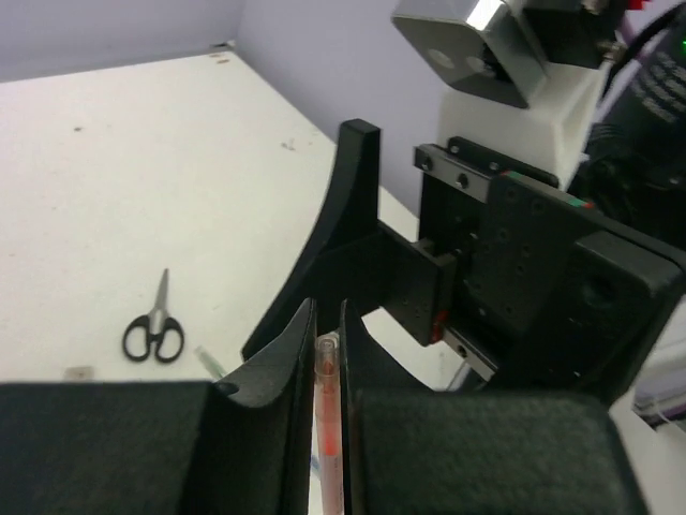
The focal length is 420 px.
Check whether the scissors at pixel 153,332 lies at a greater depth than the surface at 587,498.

yes

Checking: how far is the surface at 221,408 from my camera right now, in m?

0.038 metres

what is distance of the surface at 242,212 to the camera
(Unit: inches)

23.2 inches

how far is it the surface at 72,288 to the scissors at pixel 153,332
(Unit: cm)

9.5 centimetres

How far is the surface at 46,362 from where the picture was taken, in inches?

15.0 inches

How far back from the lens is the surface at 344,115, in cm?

79.4 centimetres

